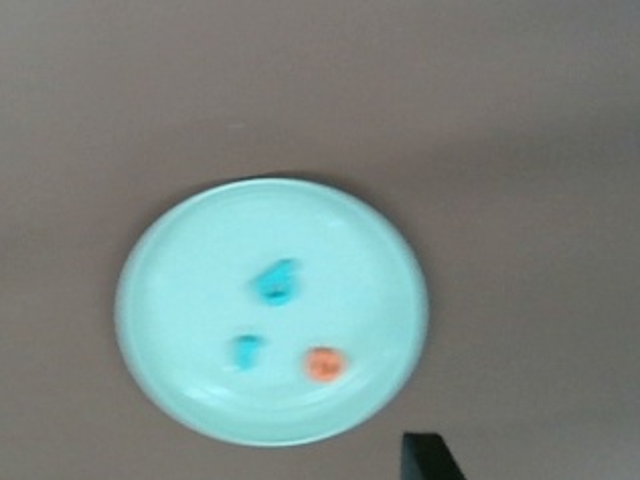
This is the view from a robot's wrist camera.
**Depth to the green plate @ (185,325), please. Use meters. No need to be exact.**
0.54 meters.

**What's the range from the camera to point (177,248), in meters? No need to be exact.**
0.52 meters.

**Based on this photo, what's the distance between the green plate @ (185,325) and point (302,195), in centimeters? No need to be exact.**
13 centimeters.

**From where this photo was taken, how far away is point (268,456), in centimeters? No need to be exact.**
60 centimeters.

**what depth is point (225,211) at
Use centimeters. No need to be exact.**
51 centimeters.

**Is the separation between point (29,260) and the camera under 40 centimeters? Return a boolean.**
False

